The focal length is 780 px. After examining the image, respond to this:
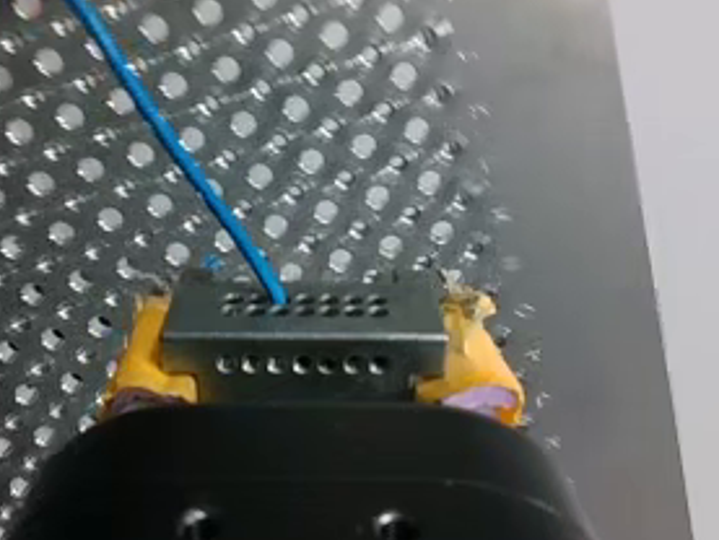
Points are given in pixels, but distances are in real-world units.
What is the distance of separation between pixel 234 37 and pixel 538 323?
0.158m

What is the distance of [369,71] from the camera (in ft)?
0.913

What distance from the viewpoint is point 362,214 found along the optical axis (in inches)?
11.59

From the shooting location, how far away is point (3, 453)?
12.67 inches

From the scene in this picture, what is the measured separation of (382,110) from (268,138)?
0.043 meters

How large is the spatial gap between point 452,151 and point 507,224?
0.035 m

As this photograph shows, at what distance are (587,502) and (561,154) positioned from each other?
0.492 ft

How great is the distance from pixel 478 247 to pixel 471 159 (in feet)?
0.112

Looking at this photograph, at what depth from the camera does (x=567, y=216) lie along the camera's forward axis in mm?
298

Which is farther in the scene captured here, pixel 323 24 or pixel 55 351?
pixel 55 351

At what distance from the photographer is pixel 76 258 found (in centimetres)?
29.5

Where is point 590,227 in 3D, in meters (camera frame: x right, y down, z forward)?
(0.086, -0.016, 0.300)

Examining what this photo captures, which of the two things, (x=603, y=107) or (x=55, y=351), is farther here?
(x=55, y=351)

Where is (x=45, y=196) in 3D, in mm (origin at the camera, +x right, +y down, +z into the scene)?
(-119, -28, 287)

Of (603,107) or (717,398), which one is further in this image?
(717,398)

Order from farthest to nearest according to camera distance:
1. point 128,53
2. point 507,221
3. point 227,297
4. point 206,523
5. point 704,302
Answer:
point 704,302 → point 507,221 → point 128,53 → point 227,297 → point 206,523

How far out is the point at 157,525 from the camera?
0.238ft

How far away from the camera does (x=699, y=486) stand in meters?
0.344

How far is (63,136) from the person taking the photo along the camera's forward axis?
28.0cm

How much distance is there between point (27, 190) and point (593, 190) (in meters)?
0.211

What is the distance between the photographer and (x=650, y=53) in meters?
0.286

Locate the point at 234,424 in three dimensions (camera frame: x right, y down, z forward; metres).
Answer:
(-0.014, 0.017, 0.085)

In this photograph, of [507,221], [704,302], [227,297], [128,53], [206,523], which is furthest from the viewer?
[704,302]
